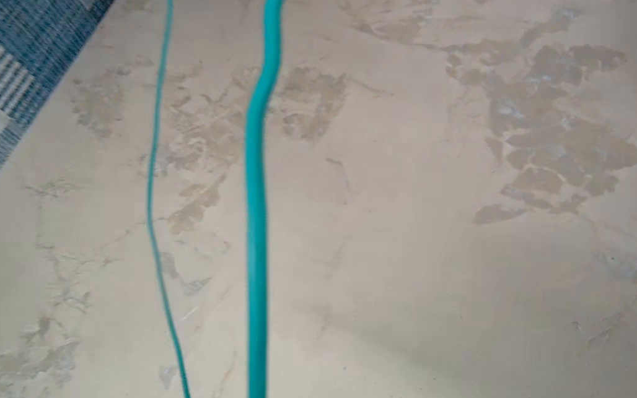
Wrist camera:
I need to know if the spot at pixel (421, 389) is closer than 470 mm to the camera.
Yes.
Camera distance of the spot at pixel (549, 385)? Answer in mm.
Approximately 268 mm.
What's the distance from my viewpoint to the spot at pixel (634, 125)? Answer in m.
Roughly 0.331 m.
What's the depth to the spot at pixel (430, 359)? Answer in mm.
It's about 288 mm away.
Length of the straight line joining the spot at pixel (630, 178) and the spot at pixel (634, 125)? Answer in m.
My estimate is 0.042 m.
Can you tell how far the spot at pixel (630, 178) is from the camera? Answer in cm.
Maybe 31.4 cm.
